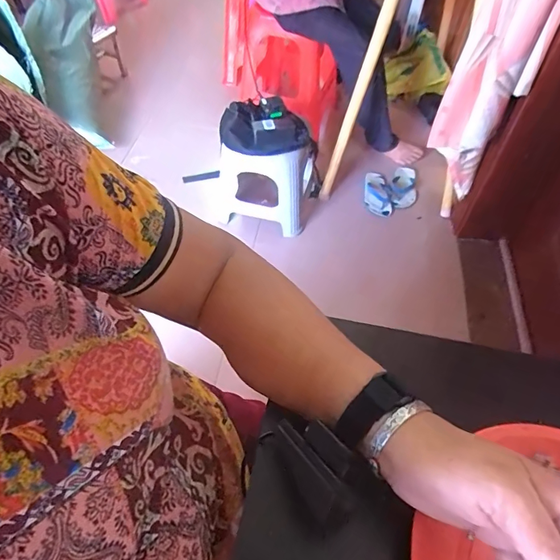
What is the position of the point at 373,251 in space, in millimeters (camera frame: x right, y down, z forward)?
(404, -122, 1826)

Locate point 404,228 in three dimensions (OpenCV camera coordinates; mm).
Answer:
(516, -213, 1735)

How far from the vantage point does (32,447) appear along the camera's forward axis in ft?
0.680

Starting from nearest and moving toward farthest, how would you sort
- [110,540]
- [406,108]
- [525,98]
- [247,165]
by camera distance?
[110,540] < [525,98] < [247,165] < [406,108]

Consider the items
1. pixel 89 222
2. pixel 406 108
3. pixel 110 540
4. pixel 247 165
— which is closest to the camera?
pixel 110 540

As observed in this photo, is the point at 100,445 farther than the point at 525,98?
No

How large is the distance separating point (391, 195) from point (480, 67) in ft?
1.890

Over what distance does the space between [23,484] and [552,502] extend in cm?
25.9

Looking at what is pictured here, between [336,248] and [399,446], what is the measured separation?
5.749 ft

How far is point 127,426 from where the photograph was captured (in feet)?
0.826

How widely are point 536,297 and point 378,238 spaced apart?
63.2cm

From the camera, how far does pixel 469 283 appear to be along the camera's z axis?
163.1 centimetres

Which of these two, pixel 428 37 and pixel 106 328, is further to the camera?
pixel 428 37

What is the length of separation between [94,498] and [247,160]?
1.265 meters

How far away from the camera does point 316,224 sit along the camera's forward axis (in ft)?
6.580

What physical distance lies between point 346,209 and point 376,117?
401mm

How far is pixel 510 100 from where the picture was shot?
110.6cm

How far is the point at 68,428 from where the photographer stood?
0.732 feet

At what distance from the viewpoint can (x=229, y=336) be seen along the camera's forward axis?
35.1 centimetres

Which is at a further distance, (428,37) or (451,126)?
(428,37)

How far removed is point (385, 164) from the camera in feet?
5.865

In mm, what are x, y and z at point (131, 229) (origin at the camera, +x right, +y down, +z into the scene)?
(-102, -35, 290)

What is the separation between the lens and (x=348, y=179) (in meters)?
1.837
